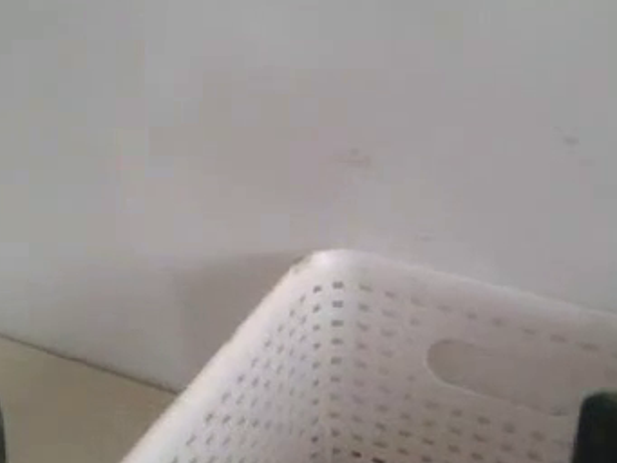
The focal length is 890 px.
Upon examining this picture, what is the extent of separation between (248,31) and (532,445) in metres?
0.169

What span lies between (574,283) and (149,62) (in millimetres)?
162

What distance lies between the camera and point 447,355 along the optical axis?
310 millimetres

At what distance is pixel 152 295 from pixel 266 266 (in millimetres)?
57

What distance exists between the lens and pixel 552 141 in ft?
0.887

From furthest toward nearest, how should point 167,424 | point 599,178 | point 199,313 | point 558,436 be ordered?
point 199,313 > point 558,436 > point 599,178 > point 167,424

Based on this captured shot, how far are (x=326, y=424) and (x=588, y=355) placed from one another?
0.100 meters

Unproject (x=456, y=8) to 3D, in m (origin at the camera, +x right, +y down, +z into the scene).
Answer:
(0.044, -0.066, 0.263)

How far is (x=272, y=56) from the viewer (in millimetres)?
293

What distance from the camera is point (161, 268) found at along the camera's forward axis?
0.353 meters

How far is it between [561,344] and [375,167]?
83mm

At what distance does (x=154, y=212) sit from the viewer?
0.341m

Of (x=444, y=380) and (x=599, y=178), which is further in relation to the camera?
(x=444, y=380)

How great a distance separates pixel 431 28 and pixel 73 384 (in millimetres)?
216

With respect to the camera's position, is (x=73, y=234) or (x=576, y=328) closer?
(x=576, y=328)

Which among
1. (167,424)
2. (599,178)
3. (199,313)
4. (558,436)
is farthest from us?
(199,313)

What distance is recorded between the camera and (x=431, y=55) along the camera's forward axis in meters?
0.272

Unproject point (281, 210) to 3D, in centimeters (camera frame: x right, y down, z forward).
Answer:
(-1.0, -0.7, 31.8)

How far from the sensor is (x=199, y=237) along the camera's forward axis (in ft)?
1.111

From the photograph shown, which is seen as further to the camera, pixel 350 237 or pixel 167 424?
pixel 350 237

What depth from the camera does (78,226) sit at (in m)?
0.360

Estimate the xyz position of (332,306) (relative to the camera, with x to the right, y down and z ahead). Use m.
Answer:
(0.008, 0.026, 0.313)

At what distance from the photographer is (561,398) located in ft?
0.980
